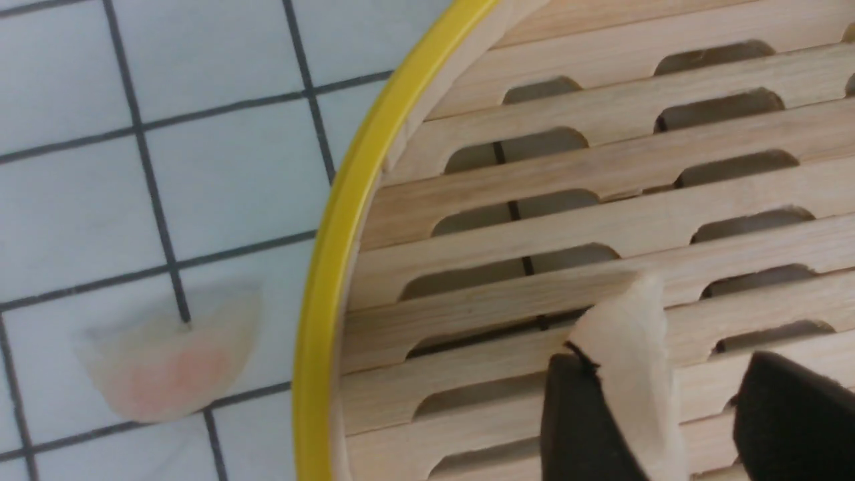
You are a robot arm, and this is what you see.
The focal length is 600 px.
Prompt: Quick question, how long is the pink-tinged dumpling located at [164, 365] (inches)?
Response: close to 1.8 inches

Prompt: How wide is the pink-tinged dumpling located at [164, 365], so I know how far to open the claw (inches)?
Response: Around 1.1 inches across.

Prompt: i need the depth for the pink-tinged dumpling located at [164, 365]
(Unit: inches)
Response: 6.8 inches.

